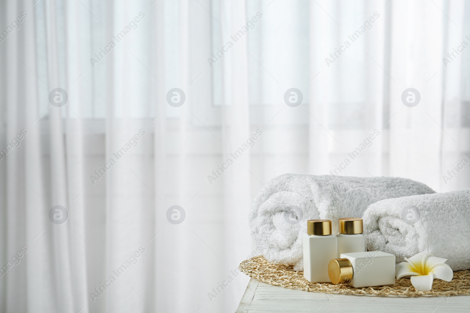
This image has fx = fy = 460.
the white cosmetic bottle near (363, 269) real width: 4.2 centimetres
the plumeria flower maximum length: 7.0 centimetres
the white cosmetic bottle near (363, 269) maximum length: 8.0 centimetres
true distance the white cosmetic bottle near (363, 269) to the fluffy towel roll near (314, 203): 12.1 centimetres
